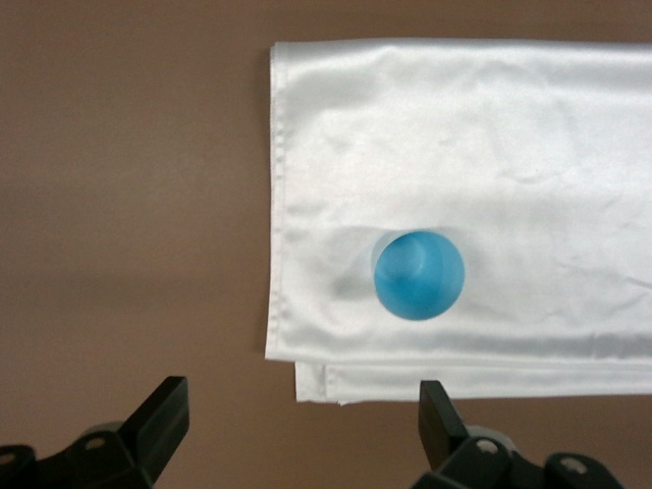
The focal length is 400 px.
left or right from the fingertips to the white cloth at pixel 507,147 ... right
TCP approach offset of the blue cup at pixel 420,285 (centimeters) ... 16.6
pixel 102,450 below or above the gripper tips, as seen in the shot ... below
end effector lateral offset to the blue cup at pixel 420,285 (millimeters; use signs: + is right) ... 86
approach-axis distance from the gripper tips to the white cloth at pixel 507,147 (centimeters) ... 23.9
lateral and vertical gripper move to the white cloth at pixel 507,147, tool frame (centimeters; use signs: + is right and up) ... [18.7, 14.3]
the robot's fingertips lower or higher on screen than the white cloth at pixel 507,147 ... lower
